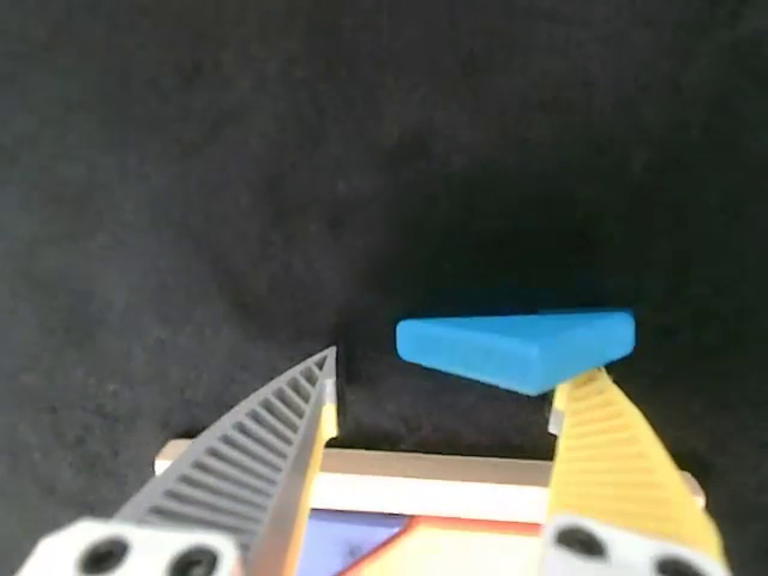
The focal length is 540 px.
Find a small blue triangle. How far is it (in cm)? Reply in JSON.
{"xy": [523, 354], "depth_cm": 9.8}
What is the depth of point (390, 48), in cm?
10.3
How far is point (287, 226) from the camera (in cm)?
11.8
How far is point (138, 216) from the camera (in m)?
0.121
